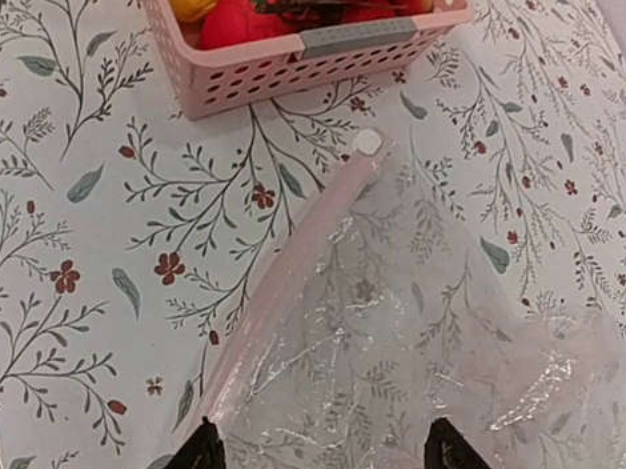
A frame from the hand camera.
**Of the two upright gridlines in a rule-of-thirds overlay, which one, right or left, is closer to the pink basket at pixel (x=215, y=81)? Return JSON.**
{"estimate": "left"}

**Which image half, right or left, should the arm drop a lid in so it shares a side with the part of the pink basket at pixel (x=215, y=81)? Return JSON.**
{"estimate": "left"}

